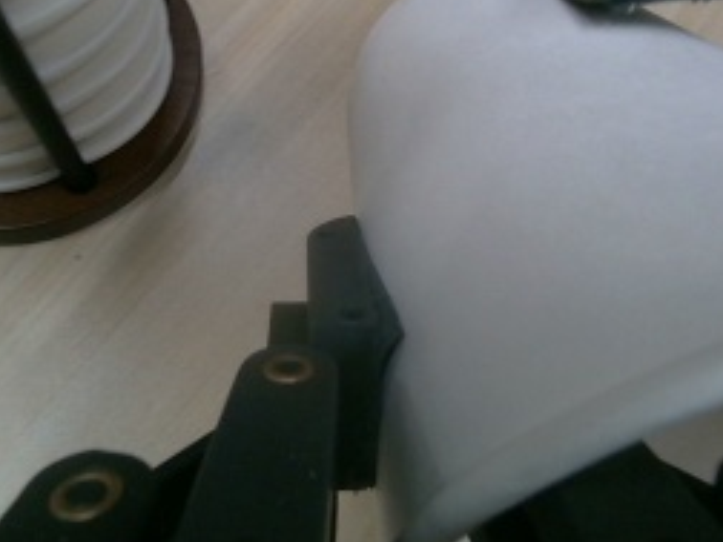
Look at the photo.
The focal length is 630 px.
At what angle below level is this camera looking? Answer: 69 degrees
